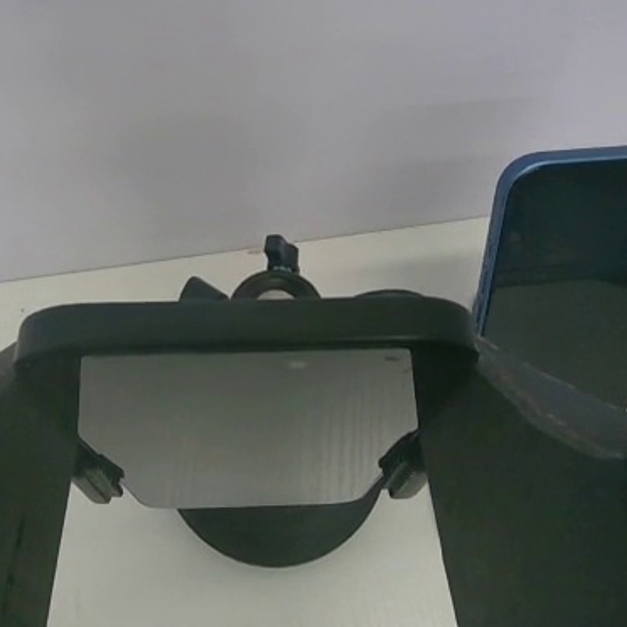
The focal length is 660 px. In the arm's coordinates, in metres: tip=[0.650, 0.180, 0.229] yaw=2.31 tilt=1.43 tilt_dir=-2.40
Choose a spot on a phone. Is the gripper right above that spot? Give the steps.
Phone: at (592, 226)
Going straight down, the gripper lands at: (268, 495)
Offset right in the image ≈ 0.111 m
Offset up in the image ≈ 0.055 m
Image right, in the arm's axes = (cos(yaw), sin(yaw)) = (cos(2.31), sin(2.31)) = (-0.674, 0.739)
Image up, in the arm's axes = (-sin(yaw), cos(yaw)) = (-0.739, -0.674)
Move = offset right · image right + offset up · image up = 0.111 · (-0.674, 0.739) + 0.055 · (-0.739, -0.674) = (-0.115, 0.045) m
New position = tip + move = (0.650, 0.180) + (-0.115, 0.045) = (0.535, 0.225) m
Length of the move = √((-0.115)² + 0.045²) = 0.123 m
Lined up (within 0.02 m)? 0.123 ≥ 0.02, so no
